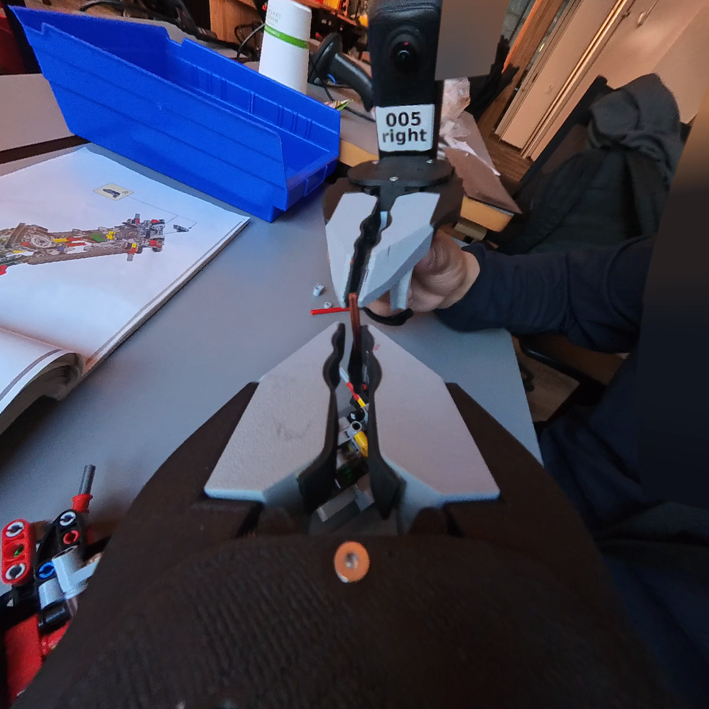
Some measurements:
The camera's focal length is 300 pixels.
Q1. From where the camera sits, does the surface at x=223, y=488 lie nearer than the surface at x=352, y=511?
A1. yes

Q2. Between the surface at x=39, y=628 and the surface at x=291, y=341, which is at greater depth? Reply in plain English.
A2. The surface at x=291, y=341, by depth.

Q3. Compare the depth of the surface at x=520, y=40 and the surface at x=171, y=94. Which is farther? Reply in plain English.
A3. The surface at x=520, y=40 is farther.

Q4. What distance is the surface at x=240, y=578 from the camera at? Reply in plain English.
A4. It's about 4.8 centimeters away.

